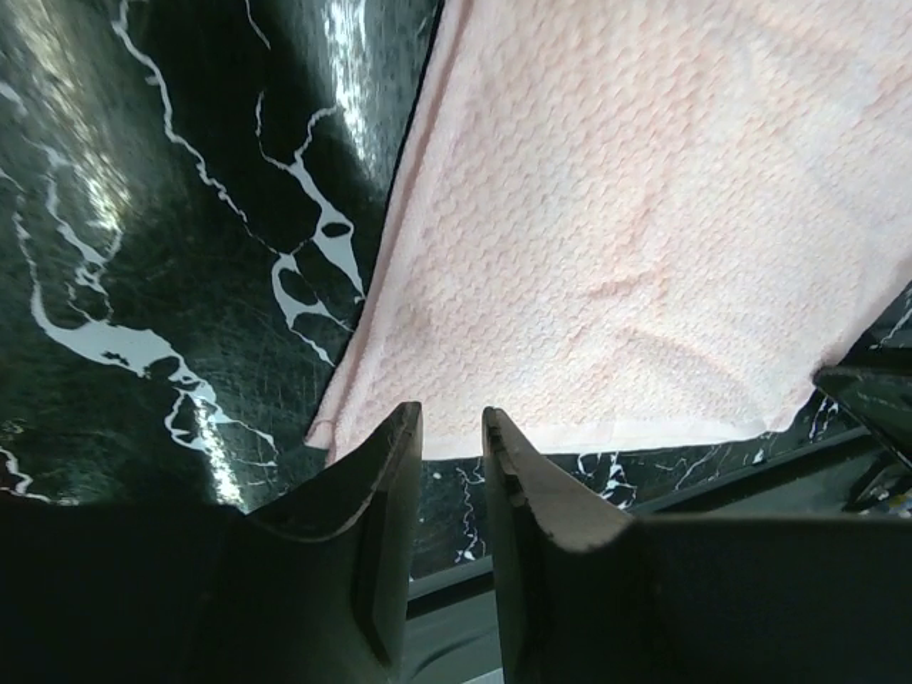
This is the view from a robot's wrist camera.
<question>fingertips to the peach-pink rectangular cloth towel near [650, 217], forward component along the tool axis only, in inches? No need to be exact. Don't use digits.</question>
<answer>Three inches</answer>
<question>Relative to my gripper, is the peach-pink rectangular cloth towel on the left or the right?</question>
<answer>Right</answer>
